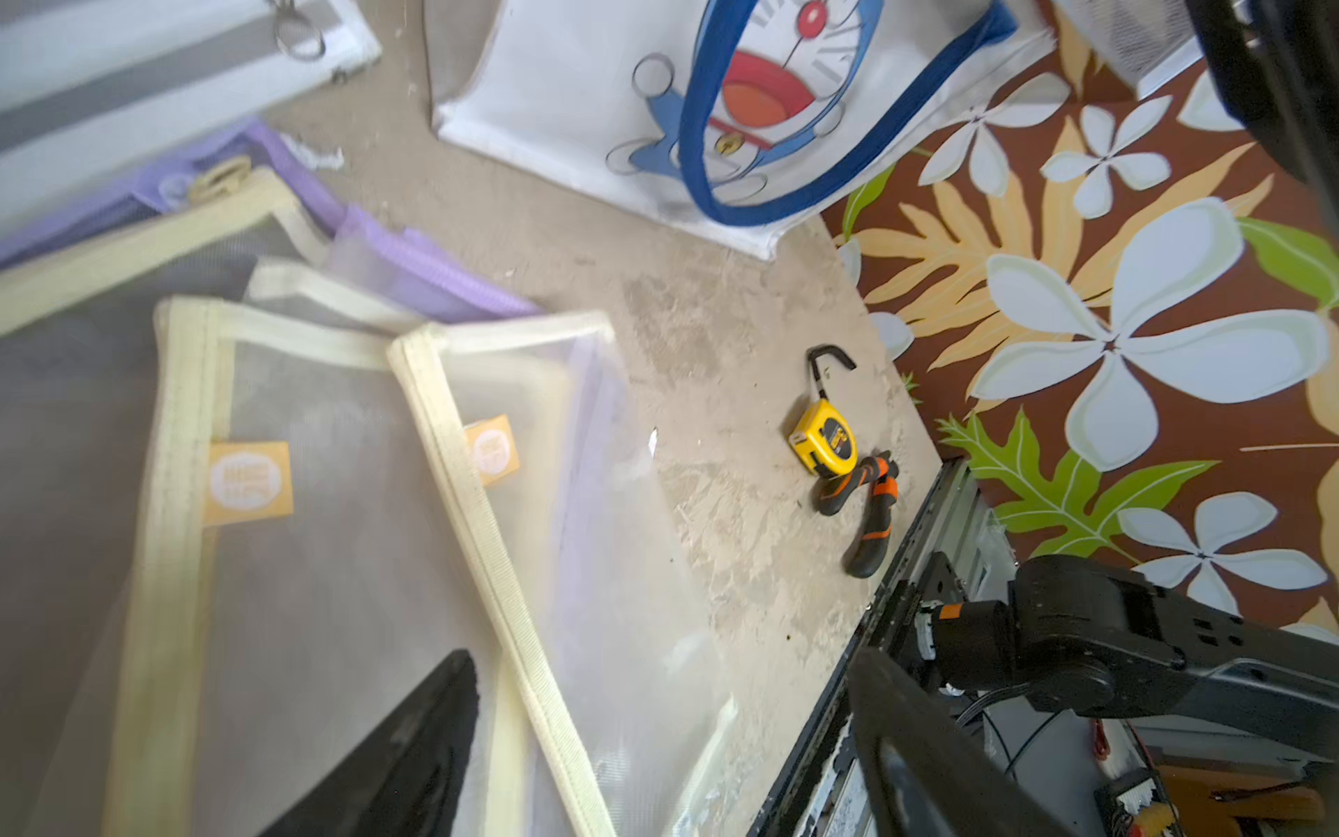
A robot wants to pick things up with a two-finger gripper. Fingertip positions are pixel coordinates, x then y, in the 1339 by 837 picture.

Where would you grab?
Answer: [[786, 421], [833, 520]]

